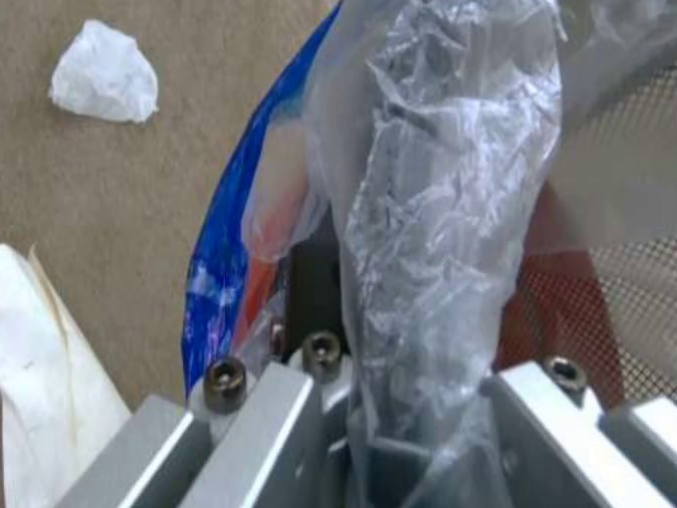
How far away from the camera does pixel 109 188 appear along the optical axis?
1.623 ft

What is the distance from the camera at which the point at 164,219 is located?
515 mm

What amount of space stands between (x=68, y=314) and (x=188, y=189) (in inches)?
6.66

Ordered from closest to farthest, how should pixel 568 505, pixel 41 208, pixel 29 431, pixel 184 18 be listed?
pixel 568 505, pixel 29 431, pixel 41 208, pixel 184 18

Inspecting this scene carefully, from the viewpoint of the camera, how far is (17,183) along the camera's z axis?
1.482 ft

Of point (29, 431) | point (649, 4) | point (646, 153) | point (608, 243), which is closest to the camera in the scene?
point (649, 4)

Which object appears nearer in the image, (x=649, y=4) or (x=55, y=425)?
(x=649, y=4)

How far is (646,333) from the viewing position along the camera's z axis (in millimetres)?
225

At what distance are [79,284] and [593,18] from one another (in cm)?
45.4

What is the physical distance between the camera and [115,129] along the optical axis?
1.689ft

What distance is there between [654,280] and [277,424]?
205 mm

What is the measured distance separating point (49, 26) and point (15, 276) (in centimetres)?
24.9

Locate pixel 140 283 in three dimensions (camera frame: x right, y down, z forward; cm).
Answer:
(-19.8, 2.2, 48.5)

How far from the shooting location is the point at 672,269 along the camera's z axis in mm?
215

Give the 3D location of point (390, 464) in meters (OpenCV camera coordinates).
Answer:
(0.009, 0.028, 0.089)

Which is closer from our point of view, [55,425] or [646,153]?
[646,153]

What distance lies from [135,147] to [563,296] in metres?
0.443

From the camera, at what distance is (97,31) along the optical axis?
0.504 m

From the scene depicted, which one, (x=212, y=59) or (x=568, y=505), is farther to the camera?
(x=212, y=59)

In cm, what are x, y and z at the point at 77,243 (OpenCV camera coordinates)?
(-25.3, -0.8, 46.4)

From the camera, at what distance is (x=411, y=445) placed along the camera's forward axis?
3.49 inches

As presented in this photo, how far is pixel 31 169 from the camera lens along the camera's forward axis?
461 mm

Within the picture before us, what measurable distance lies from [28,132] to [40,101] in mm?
31
